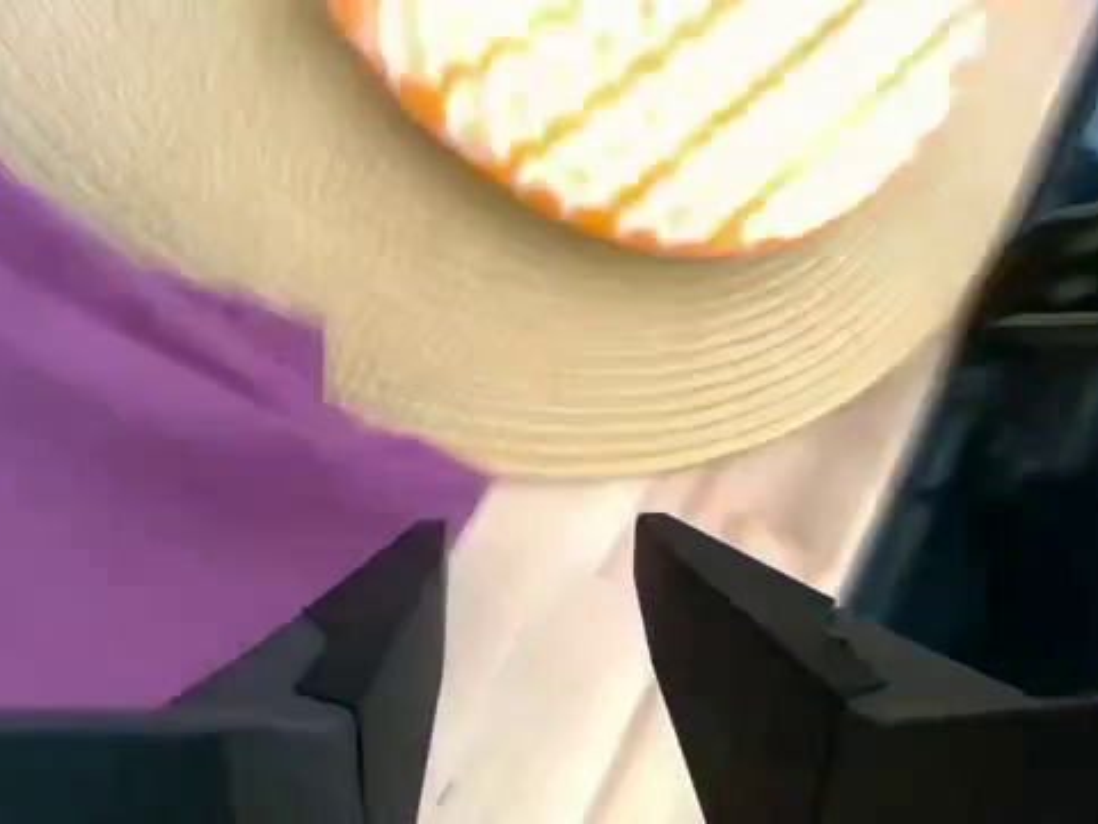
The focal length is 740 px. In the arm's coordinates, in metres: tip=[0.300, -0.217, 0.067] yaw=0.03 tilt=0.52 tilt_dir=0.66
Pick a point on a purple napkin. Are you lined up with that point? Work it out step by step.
Purple napkin: pixel (65, 488)
Spot straight below the gripper: (381, 481)
Gap right in the picture ≈ -0.070 m
Gap up in the picture ≈ 0.003 m
Picture right, in the arm's axes = (cos(yaw), sin(yaw)) = (cos(0.03), sin(0.03)) = (1.000, 0.030)
Picture up, in the arm's axes = (-sin(yaw), cos(yaw)) = (-0.030, 1.000)
Move = gap right · picture right + gap up · picture up = -0.070 · (1.000, 0.030) + 0.003 · (-0.030, 1.000) = (-0.070, 0.001) m
New position = tip + move = (0.300, -0.217) + (-0.070, 0.001) = (0.230, -0.216) m
Distance to move = √((-0.070)² + 0.001²) = 0.070 m
Lined up (within 0.02 m)? 0.070 ≥ 0.02, so no
